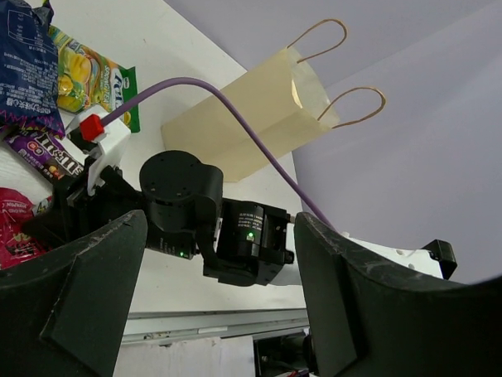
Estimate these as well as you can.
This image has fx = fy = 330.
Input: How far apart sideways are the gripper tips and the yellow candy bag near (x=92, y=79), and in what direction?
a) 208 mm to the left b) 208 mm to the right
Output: a)
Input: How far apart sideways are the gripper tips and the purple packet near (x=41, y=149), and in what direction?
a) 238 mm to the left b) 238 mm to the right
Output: a)
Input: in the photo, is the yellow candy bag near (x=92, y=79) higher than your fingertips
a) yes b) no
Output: a)
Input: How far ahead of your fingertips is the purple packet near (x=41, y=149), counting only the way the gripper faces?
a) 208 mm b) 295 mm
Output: a)
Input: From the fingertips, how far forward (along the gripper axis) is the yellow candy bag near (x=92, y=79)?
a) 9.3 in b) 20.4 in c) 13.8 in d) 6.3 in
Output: c)
